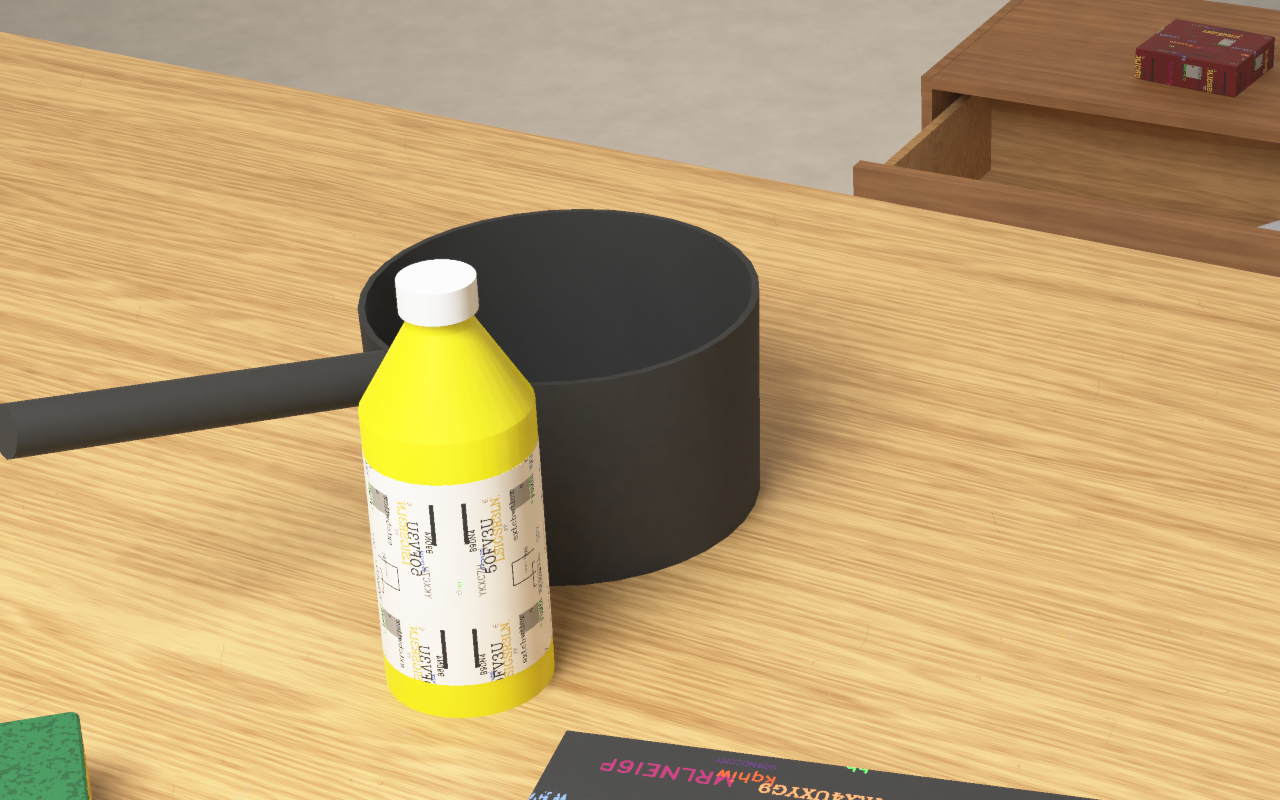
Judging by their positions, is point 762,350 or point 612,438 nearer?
point 612,438

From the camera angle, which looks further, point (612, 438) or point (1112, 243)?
point (1112, 243)

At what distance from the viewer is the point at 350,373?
1.22 m

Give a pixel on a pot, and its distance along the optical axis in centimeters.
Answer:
(556, 318), 137.0 centimeters

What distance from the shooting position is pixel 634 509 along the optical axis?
4.052ft

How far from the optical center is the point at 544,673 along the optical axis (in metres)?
1.18

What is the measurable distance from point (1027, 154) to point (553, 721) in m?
1.39

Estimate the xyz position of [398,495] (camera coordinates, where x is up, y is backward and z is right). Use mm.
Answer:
(-36, -1124, -90)

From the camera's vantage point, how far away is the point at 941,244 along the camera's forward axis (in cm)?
152.1

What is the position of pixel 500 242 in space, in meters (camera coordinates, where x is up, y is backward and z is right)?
(0.070, -1.348, -0.062)

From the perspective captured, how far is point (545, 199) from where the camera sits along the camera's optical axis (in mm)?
1594

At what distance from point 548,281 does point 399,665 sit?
0.839 ft

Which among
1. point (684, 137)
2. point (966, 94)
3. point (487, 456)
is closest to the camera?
point (487, 456)

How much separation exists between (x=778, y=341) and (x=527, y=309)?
5.35 inches

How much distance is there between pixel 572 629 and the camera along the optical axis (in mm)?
1217

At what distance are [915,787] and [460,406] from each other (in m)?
0.23

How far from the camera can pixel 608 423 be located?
1212 mm

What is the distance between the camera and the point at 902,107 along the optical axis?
3.82 metres
